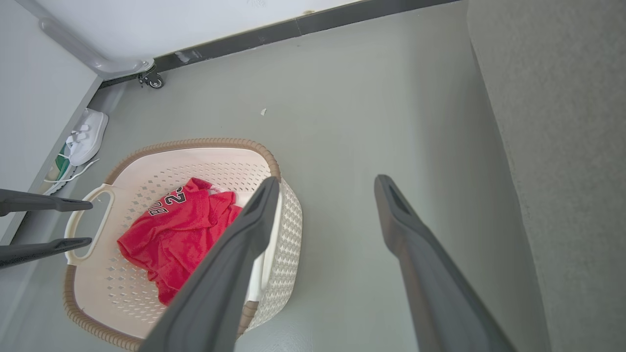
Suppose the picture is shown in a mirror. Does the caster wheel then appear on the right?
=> Yes
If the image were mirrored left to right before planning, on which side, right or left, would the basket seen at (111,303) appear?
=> Right
